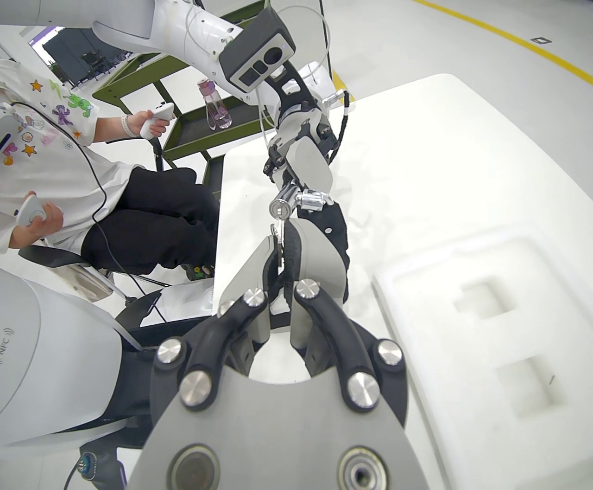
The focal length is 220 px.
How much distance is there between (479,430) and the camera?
7.08 inches

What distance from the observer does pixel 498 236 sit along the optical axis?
0.249 m

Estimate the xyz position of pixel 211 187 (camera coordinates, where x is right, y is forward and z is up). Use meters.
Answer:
(-0.448, 1.314, 0.289)

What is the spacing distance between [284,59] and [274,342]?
0.343 meters

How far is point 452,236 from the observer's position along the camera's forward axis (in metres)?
0.307

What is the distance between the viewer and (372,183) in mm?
402

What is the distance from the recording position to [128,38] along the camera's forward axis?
29.4cm

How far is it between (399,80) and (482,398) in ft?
7.068

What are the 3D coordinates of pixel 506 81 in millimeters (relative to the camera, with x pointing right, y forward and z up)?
(1508, 1335, 1061)

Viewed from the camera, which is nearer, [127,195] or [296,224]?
[296,224]

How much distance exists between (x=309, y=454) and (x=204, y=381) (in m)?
0.031

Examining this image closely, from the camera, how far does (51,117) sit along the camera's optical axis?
505 mm

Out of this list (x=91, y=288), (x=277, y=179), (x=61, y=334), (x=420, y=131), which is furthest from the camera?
(x=91, y=288)

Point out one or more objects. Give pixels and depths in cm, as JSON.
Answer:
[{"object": "key", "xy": [280, 238], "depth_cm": 12.1}]

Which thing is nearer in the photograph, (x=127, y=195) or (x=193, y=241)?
(x=193, y=241)

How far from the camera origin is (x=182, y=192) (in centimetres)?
73.7

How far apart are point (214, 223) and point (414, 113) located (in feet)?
2.141

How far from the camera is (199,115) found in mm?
1283
